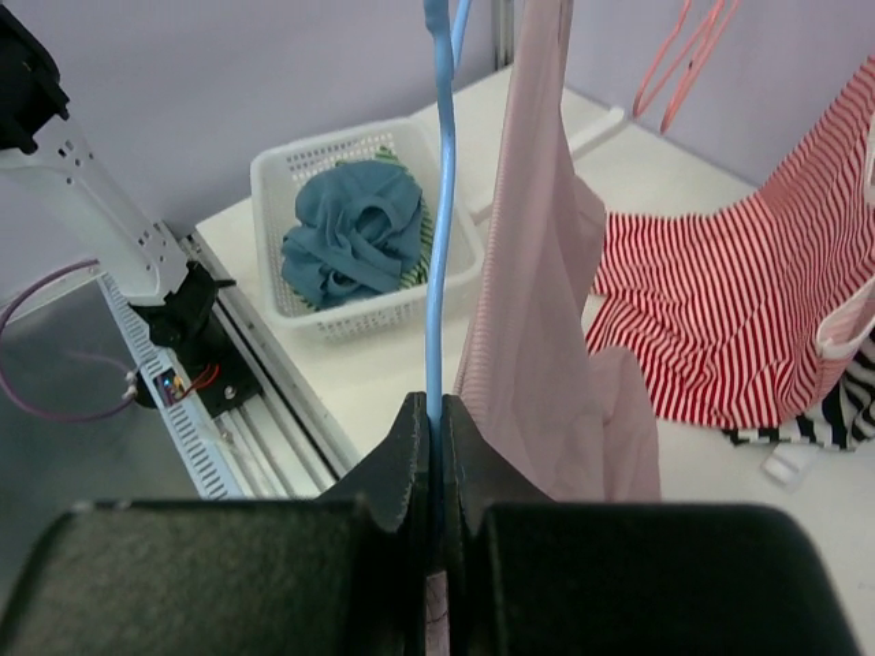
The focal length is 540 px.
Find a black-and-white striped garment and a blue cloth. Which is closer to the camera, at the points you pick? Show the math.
Black-and-white striped garment: at (840, 422), depth ≈ 55.2 cm
Blue cloth: at (350, 249), depth ≈ 66.6 cm
Compare the depths: 55.2 < 66.6
Closer to the camera: black-and-white striped garment
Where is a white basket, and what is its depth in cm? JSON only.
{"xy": [280, 171], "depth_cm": 80.0}
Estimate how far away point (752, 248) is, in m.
0.677
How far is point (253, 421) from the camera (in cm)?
64.3
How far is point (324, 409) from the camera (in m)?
0.645
